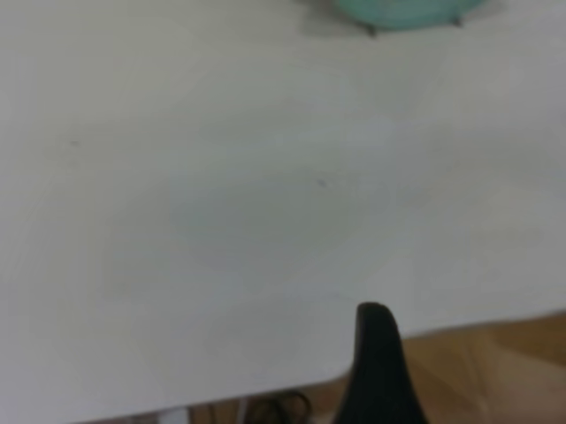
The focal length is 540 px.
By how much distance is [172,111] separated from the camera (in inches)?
17.76

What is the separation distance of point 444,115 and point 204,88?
0.20 metres

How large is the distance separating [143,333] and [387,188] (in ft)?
0.69

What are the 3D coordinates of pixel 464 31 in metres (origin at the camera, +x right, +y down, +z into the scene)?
(0.154, -0.165, 0.482)

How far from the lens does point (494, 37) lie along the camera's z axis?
47.8 cm

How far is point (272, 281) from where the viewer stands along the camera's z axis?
0.39 meters

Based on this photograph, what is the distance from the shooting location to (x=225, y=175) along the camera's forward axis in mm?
429

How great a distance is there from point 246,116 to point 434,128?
15.4 centimetres

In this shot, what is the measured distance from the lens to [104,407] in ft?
1.19

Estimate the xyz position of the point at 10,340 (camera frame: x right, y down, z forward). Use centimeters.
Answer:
(-19.6, 8.6, 38.4)

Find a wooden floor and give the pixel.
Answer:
(495, 371)

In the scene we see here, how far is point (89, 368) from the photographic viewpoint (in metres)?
0.37

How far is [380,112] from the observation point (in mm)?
449

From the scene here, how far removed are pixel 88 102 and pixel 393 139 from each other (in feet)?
0.83

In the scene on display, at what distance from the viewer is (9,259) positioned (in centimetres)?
40.5
